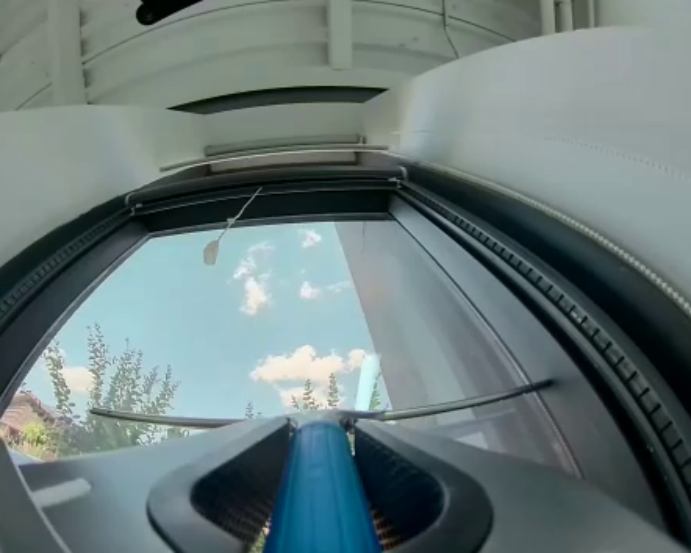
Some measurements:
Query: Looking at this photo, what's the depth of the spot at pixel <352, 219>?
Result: 601 mm
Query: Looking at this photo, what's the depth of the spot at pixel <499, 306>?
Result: 240 mm
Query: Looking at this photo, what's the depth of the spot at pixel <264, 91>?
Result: 1049 mm
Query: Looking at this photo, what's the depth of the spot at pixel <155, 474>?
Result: 36 mm
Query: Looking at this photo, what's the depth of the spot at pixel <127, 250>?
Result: 429 mm
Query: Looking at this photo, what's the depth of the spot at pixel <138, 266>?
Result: 408 mm
